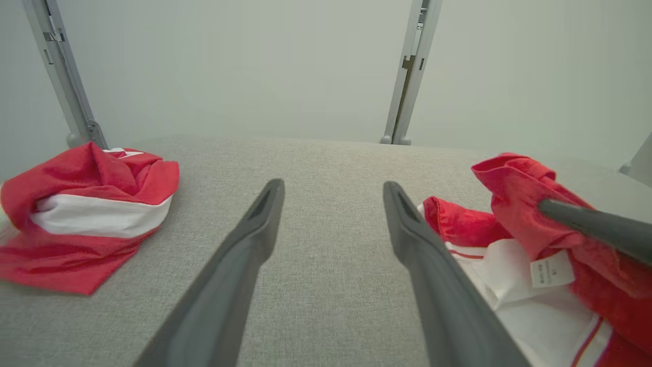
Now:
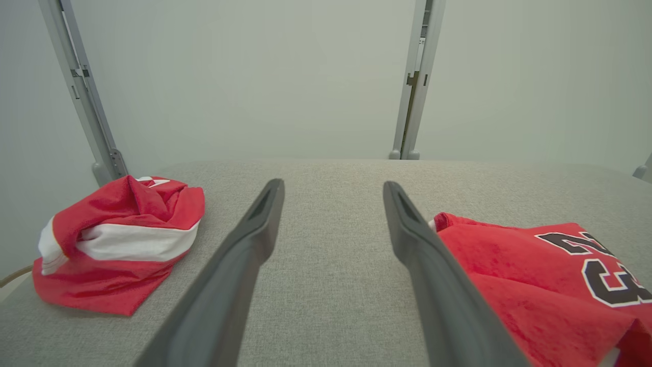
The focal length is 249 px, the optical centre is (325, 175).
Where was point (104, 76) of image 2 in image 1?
[80, 41]
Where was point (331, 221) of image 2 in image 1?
[315, 202]
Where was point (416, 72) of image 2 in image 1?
[413, 56]
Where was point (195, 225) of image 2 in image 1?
[167, 200]
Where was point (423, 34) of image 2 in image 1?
[421, 20]
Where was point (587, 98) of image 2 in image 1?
[580, 93]
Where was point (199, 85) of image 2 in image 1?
[183, 56]
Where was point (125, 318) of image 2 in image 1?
[84, 297]
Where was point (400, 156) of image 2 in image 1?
[391, 141]
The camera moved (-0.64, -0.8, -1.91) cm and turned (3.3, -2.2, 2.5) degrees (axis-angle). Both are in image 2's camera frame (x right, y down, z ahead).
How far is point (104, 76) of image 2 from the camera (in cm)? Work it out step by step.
Match in image 1: (80, 41)
Lens distortion: too large to triangulate
Depth ≈ 73.7 cm
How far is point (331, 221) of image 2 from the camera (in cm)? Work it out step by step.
Match in image 1: (315, 202)
Lens distortion: small
Corrected for the turn = (315, 202) rotated by (-3.3, 2.2, -2.5) degrees = (326, 217)
Parallax in x = 326 − 331 = -5 px, too small to triangulate
Depth ≈ 32.1 cm
